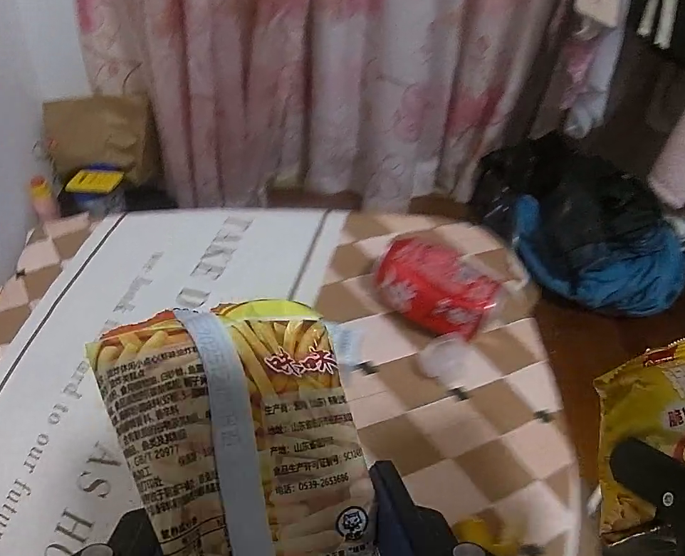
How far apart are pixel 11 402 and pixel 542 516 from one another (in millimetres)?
452

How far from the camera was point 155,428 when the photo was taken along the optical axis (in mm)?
82

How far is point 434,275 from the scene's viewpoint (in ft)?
1.187

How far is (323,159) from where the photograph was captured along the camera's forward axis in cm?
115.6

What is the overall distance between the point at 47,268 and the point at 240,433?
0.423 meters

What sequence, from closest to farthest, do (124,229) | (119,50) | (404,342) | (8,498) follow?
(8,498) → (404,342) → (124,229) → (119,50)

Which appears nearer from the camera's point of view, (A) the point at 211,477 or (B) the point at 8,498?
(A) the point at 211,477

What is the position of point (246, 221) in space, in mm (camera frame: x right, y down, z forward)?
(-103, -63, 465)

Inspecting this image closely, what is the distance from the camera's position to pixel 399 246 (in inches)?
14.87

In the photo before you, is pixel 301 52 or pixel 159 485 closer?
pixel 159 485

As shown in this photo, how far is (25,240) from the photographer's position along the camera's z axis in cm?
86.4

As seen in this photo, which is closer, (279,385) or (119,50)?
(279,385)

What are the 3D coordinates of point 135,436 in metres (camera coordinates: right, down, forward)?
(-0.043, 0.033, 0.080)

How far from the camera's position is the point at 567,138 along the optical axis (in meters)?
1.032

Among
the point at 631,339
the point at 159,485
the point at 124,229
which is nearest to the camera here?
the point at 159,485

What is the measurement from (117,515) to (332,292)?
266mm

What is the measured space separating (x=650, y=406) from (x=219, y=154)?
0.959 metres

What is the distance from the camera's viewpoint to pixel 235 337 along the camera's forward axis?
0.096 metres

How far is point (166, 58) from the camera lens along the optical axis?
706 mm

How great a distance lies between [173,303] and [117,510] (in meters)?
0.192

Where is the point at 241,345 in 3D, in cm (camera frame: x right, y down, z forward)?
(-2.3, 1.5, 9.6)

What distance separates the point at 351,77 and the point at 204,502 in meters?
1.046

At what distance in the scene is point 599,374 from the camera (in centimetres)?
93.0
